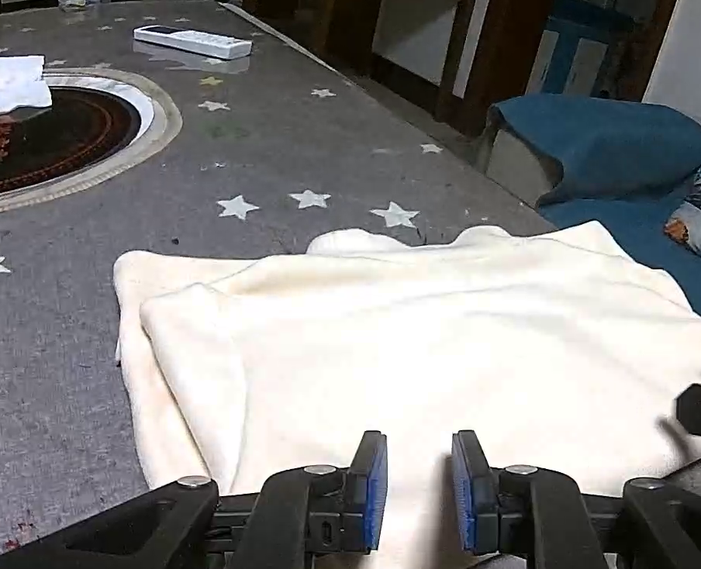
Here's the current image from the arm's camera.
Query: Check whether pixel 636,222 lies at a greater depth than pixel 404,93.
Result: No.
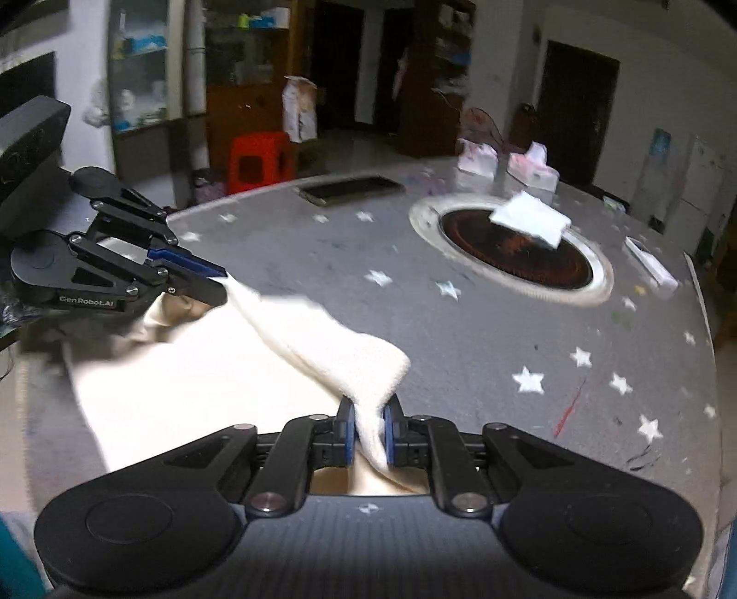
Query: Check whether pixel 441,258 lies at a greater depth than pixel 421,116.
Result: No.
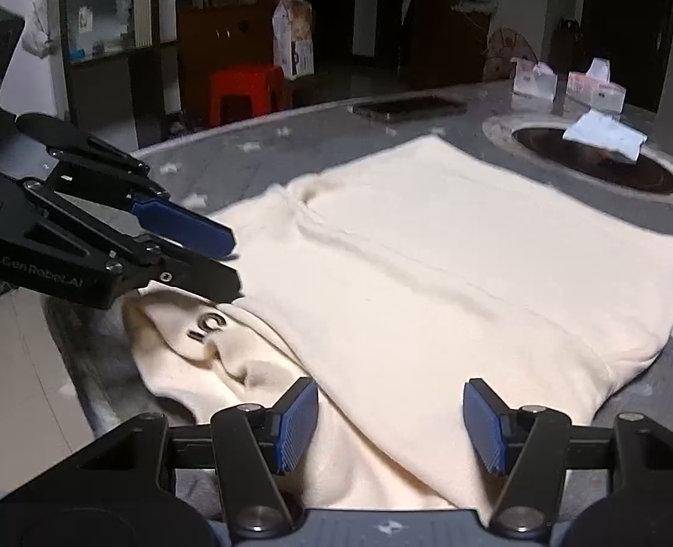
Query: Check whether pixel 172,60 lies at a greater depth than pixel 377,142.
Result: Yes.
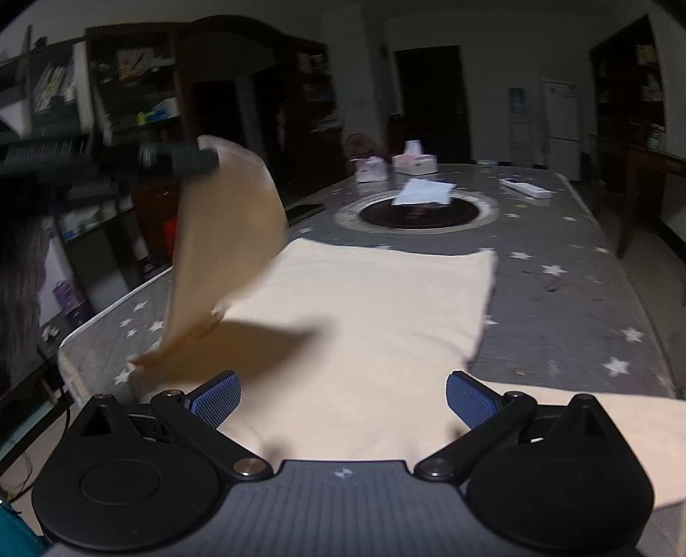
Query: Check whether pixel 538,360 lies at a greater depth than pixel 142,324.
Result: No.
